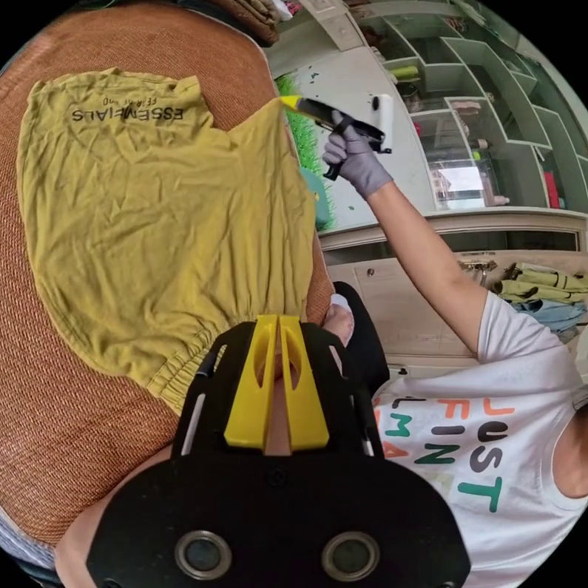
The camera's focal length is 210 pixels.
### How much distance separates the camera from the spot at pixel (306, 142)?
192.8cm, roughly.

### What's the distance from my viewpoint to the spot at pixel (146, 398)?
It's roughly 24.7cm from the lens.

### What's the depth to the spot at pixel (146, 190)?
Somewhere near 28.7cm.

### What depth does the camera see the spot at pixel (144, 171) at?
28.0cm.

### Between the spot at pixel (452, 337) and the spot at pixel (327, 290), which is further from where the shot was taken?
I think the spot at pixel (452, 337).

